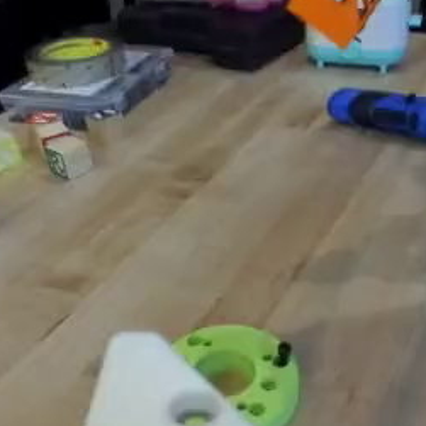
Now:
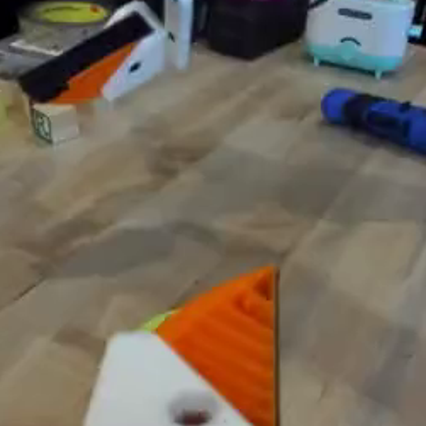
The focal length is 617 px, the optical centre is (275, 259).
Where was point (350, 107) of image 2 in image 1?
[355, 107]
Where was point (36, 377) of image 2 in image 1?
[70, 411]
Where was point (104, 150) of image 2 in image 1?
[119, 179]
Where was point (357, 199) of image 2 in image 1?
[370, 198]
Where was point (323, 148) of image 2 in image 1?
[333, 150]
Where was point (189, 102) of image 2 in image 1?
[197, 122]
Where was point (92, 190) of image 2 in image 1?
[110, 221]
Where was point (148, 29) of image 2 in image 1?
moved
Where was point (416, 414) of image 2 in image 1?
out of view
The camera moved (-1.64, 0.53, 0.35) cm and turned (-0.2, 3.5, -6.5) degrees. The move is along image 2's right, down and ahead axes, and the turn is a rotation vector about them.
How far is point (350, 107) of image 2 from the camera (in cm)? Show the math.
Same point in image 1: (355, 107)
Lens distortion: small
With the camera's turn undone = (355, 107) rotated by (0.2, -3.5, 6.5) degrees = (334, 114)
Disparity in x = 334 − 350 = -16 px
Pixels from centre = 334 − 275 = 59 px
Depth = (focal length × move right − pixels from centre × move ahead) ÷ disparity = (617 × (-1.64) − 59 × 0.35) ÷ (-16) = (-1011.88 − 20.65) ÷ (-16) = -1032.53 ÷ (-16) = 64.5 cm
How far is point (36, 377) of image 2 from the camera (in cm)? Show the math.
Same point in image 1: (70, 411)
Lens distortion: small
With the camera's turn undone = (70, 411) rotated by (0.2, -3.5, 6.5) degrees = (11, 385)
Disparity in x = 11 − 36 = -25 px
Pixels from centre = 11 − 275 = -264 px
Depth = (focal length × move right − pixels from centre × move ahead) ÷ disparity = (617 × (-1.64) − (-264) × 0.35) ÷ (-25) = (-1011.88 − (-92.4)) ÷ (-25) = -919.48 ÷ (-25) = 36.8 cm
